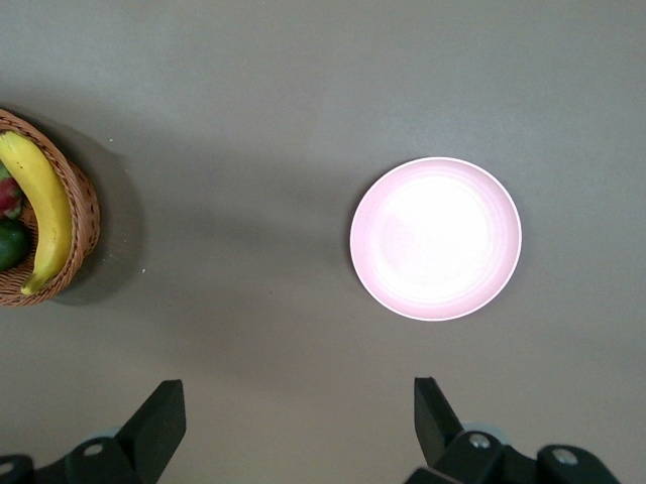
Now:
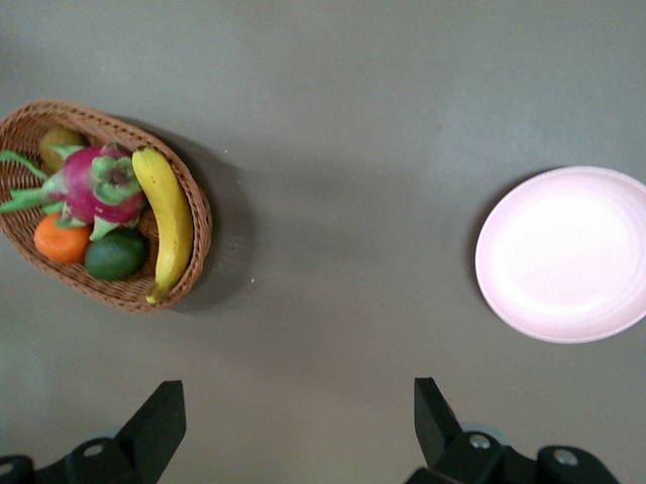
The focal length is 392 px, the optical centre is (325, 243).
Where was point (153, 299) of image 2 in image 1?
[30, 291]
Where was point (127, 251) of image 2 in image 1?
[3, 242]
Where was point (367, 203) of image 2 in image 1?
[252, 191]
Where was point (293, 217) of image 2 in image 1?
[181, 206]
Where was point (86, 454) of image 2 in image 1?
on the gripper
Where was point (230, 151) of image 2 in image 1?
[115, 139]
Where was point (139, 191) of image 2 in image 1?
[8, 177]
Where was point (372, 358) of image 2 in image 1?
[264, 344]
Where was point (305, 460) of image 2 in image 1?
[204, 450]
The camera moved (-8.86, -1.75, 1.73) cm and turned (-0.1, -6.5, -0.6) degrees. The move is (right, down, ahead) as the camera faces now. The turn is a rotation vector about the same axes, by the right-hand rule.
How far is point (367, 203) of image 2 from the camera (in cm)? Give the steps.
Match in image 1: (252, 191)
Lens distortion: small
Corrected for the turn = (252, 191) rotated by (0.1, 6.5, 0.6) degrees = (298, 191)
Parallax in x = 298 - 367 = -69 px
Pixels from centre = 298 - 325 = -27 px
Depth = (focal length * move right - pixels from centre * move ahead) / parallax = (392 * (-8.86) - (-27) * 1.73) / (-69) = (-3473.12 - (-46.71)) / (-69) = -3426.41 / (-69) = 49.7 cm
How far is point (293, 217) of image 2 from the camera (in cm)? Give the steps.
Match in image 1: (181, 206)
Lens distortion: small
Corrected for the turn = (181, 206) rotated by (0.1, 6.5, 0.6) degrees = (230, 205)
Parallax in x = 230 - 293 = -63 px
Pixels from centre = 230 - 325 = -95 px
Depth = (focal length * move right - pixels from centre * move ahead) / parallax = (392 * (-8.86) - (-95) * 1.73) / (-63) = (-3473.12 - (-164.35)) / (-63) = -3308.77 / (-63) = 52.5 cm
